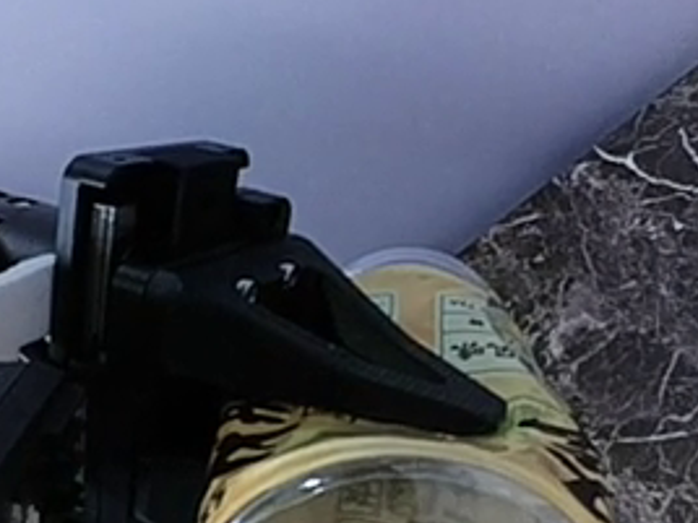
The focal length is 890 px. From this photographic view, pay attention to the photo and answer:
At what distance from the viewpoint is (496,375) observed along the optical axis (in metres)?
0.19

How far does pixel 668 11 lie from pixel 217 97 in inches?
14.63

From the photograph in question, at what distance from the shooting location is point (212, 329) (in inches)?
7.15

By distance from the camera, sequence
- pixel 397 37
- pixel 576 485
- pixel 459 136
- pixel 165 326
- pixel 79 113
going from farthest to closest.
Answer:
pixel 459 136
pixel 397 37
pixel 79 113
pixel 165 326
pixel 576 485

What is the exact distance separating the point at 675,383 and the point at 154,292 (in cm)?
38.7

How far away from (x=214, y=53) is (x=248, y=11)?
0.122 feet

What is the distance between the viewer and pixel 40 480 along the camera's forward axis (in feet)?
0.48

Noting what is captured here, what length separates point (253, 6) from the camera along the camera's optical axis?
1.970 feet

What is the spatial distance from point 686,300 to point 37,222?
1.370ft

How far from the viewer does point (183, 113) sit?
622 millimetres

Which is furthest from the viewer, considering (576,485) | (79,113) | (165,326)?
(79,113)

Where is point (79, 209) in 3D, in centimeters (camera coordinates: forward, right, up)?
(18.9, -5.9, 1.2)

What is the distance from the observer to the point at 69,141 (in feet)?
1.99

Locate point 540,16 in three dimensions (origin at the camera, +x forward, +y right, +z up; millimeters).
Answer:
(660, 145, 190)

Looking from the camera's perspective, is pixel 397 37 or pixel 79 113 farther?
pixel 397 37

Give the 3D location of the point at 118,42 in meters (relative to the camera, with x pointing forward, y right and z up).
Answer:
(0.585, -0.157, 0.150)

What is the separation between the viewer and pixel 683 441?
462mm

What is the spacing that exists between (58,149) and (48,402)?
19.31 inches

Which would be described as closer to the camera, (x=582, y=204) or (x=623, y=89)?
(x=582, y=204)

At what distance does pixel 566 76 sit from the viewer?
0.69 meters

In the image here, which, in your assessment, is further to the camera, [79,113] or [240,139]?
[240,139]

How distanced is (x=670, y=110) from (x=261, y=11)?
314mm

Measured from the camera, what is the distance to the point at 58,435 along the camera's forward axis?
0.487 ft
